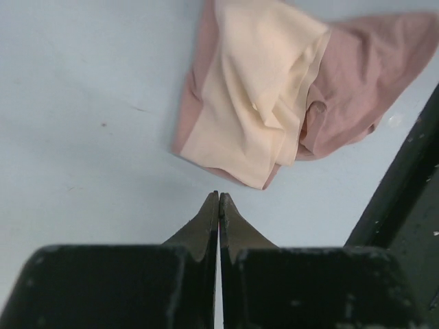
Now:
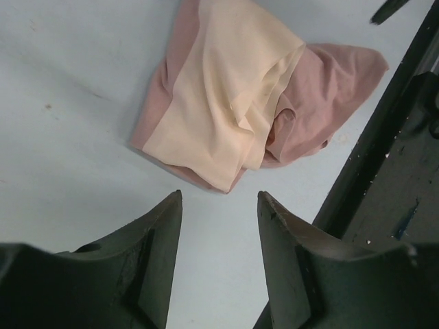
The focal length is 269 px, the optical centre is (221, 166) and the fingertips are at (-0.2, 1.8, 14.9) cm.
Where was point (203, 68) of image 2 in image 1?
[224, 73]
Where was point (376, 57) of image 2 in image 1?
[432, 21]
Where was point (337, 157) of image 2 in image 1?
[390, 140]
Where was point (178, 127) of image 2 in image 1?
[210, 131]
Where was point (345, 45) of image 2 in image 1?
[390, 14]
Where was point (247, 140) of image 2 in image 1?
[278, 136]
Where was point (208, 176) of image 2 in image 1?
[241, 176]
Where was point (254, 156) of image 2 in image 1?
[286, 152]
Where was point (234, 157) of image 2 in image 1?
[265, 155]
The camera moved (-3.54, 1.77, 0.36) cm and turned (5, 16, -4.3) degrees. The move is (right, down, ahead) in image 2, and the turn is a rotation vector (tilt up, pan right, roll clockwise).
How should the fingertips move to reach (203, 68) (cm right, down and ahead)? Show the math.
Same point in image 1: (224, 73)
Lens distortion: small
Without the rotation = (224, 73) rotated by (-5, -16, 4.3) degrees = (154, 94)
Disparity in x = 154 − 203 = -49 px
Pixels from centre = 154 − 221 = -67 px
Depth = (focal length × move right − pixels from centre × move ahead) ÷ disparity = (269 × (-3.54) − (-67) × 0.36) ÷ (-49) = (-952.26 − (-24.12)) ÷ (-49) = -928.14 ÷ (-49) = 18.9 cm
Right of the camera = (x − centre x) × depth ÷ focal length = (203 − 221) × 18.9 ÷ 269 = -1.3 cm
Down from the camera = (y − centre y) × depth ÷ focal length = (68 − 166) × 18.9 ÷ 269 = -6.9 cm
Offset = (right, down, depth) − fingertips = (-1.3, -6.9, 18.9) − (-0.2, 1.8, 14.9) = (-1.1, -8.7, 4.0) cm
Between the fingers? no
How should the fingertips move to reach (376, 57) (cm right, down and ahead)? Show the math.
Same point in image 1: (432, 21)
Lens distortion: small
Without the rotation = (432, 21) rotated by (-5, -16, 4.3) degrees = (333, 80)
Disparity in x = 333 − 376 = -43 px
Pixels from centre = 333 − 221 = 112 px
Depth = (focal length × move right − pixels from centre × move ahead) ÷ disparity = (269 × (-3.54) − 112 × 0.36) ÷ (-43) = (-952.26 − 40.32) ÷ (-43) = -992.58 ÷ (-43) = 23.1 cm
Right of the camera ≈ 13.5 cm
Down from the camera ≈ -9.5 cm
Offset = (right, down, depth) − fingertips = (13.5, -9.5, 23.1) − (-0.2, 1.8, 14.9) = (13.7, -11.3, 8.2) cm
Between the fingers? no
